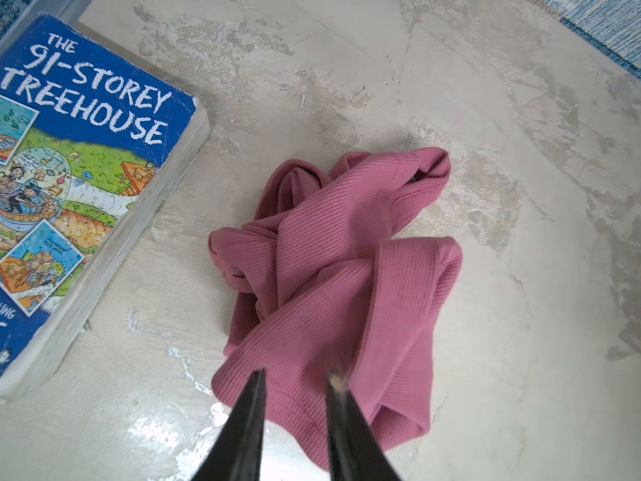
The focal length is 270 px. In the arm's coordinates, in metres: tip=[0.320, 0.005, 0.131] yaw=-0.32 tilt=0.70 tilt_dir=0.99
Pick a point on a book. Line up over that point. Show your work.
Book: pixel (39, 187)
Where the gripper would land: (278, 364)
Gap right in the image: about -0.141 m
Gap up in the image: about 0.090 m
Image right, in the arm's axes = (cos(yaw), sin(yaw)) = (cos(-0.32), sin(-0.32)) = (0.949, -0.315)
Image up, in the arm's axes = (-sin(yaw), cos(yaw)) = (0.315, 0.949)
Move = gap right * image right + gap up * image up = -0.141 * (0.949, -0.315) + 0.090 * (0.315, 0.949) = (-0.105, 0.130) m
Goal = tip + move = (0.320, 0.005) + (-0.105, 0.130) = (0.215, 0.135) m
Length of the move = sqrt((-0.105)^2 + 0.130^2) = 0.167 m
Lined up to begin with (within 0.02 m)? 0.167 >= 0.02, so no
